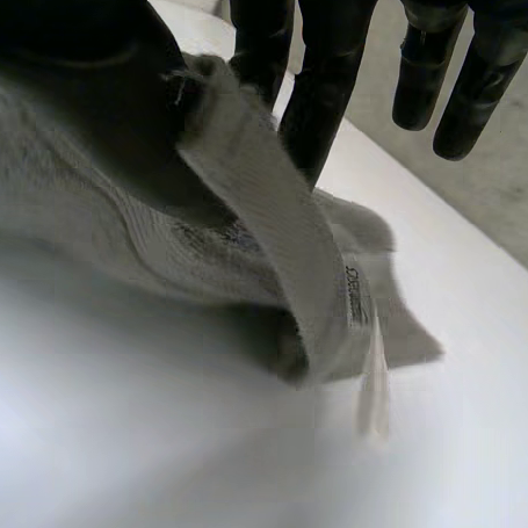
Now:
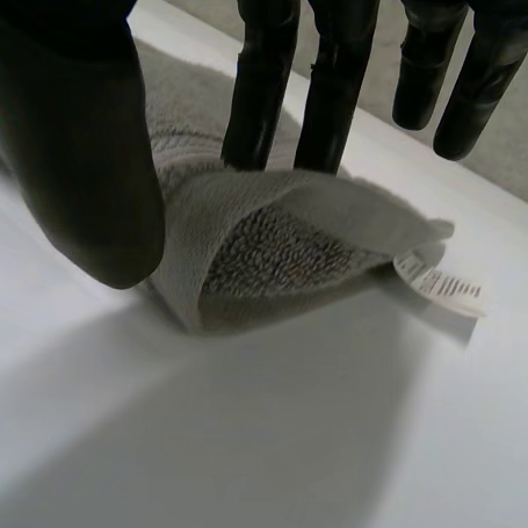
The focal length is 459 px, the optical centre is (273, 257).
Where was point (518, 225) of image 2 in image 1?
[514, 289]
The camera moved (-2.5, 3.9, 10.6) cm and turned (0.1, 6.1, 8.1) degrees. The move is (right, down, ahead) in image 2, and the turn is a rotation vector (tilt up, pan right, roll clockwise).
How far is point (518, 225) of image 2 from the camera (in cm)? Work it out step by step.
Match in image 1: (514, 289)
Lens distortion: small
With the camera's turn undone = (514, 289) rotated by (-0.1, -6.1, -8.1) degrees = (457, 259)
Disparity in x = 457 − 518 = -61 px
Pixels from centre = 457 − 273 = 184 px
Depth = (focal length × move right − pixels from centre × move ahead) / disparity = (459 × (-2.5) − 184 × 10.6) / (-61) = (-1147.5 − 1950.4) / (-61) = -3097.9 / (-61) = 50.8 cm
